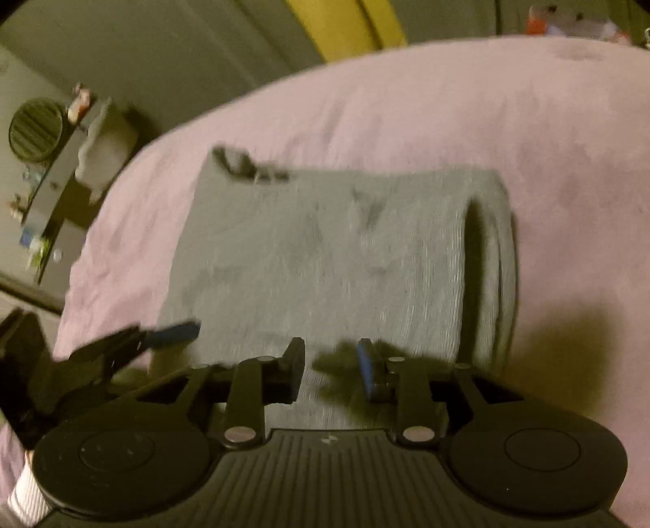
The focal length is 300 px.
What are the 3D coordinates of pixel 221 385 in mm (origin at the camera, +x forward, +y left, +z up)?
(80, 31, -32)

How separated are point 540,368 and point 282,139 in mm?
389

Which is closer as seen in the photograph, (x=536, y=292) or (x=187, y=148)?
(x=536, y=292)

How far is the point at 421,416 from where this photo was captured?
0.062 m

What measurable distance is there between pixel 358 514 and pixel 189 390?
5.2cm

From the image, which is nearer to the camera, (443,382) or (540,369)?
(443,382)

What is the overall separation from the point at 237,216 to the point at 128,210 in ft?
1.477

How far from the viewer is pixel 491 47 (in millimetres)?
280

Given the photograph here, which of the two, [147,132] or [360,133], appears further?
[147,132]

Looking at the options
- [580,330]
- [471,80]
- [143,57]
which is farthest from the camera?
[143,57]

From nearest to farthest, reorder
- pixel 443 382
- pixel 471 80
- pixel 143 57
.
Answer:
pixel 443 382, pixel 471 80, pixel 143 57

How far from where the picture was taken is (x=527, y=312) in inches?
6.89

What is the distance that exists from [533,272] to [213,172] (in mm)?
331

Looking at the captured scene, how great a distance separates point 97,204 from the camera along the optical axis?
139.4 centimetres

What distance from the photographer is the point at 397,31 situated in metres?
0.759

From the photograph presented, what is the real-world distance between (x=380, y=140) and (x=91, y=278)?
0.686 m

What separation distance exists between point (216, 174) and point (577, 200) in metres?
0.356

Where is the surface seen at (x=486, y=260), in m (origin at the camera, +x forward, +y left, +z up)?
(0.149, -0.086, 0.009)

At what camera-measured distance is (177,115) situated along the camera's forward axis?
1.309 meters

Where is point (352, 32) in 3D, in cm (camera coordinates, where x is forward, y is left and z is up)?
(79.2, -7.9, 84.6)

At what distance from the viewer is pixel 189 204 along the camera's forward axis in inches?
16.26

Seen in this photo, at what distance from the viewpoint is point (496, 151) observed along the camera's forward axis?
22.6 centimetres

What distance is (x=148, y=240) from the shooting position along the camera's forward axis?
0.442 metres
